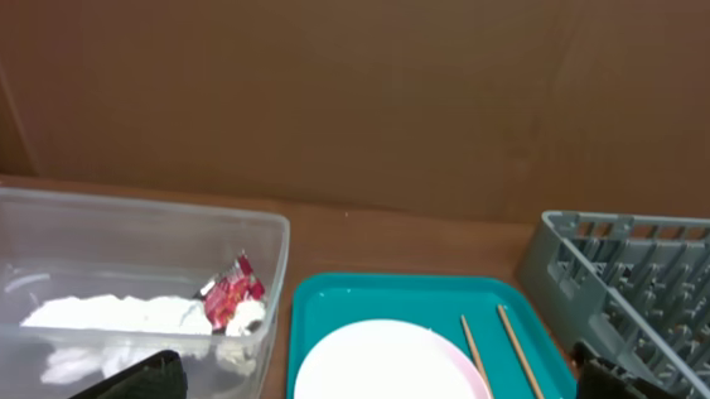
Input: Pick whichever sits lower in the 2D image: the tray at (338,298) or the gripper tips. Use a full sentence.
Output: In the 2D image, the gripper tips appear lower than the tray at (338,298).
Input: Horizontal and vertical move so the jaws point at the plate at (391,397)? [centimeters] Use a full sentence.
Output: The alignment correction needed for the plate at (391,397) in the gripper frame is 0.8 cm to the right and 25.1 cm down.
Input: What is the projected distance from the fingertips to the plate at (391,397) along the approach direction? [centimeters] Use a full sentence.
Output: The fingertips would draw level with the plate at (391,397) after a forward move of 21.6 cm.
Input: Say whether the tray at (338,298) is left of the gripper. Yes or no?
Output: yes
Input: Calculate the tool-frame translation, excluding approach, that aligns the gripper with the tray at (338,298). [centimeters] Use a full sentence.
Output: The in-plane displacement from the gripper axis to the tray at (338,298) amounts to 5.6 cm to the left and 23.0 cm down.
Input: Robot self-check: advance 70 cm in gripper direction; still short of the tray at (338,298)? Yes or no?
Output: no
